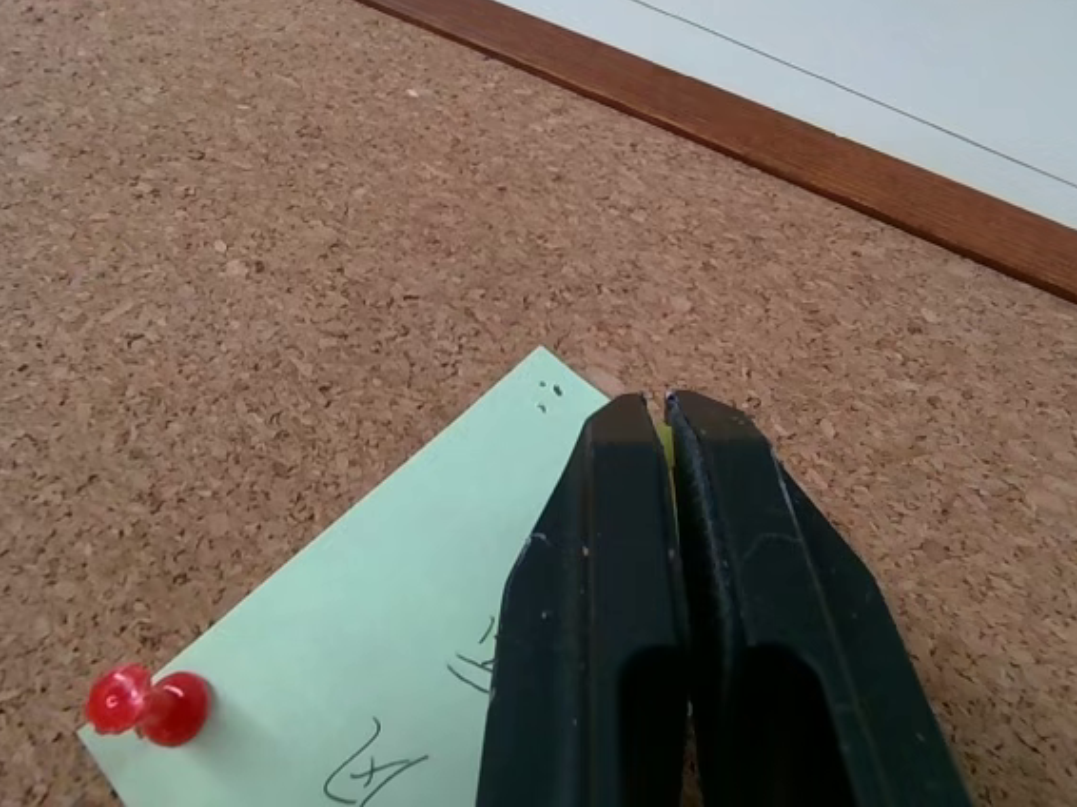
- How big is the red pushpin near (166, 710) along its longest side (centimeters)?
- 1.3 centimeters.
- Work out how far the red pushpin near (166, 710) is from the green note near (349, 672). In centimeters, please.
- 2.0 centimeters.
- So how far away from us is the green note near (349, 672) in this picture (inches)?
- 3.6 inches.
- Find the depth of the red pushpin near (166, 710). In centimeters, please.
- 8.1 centimeters.
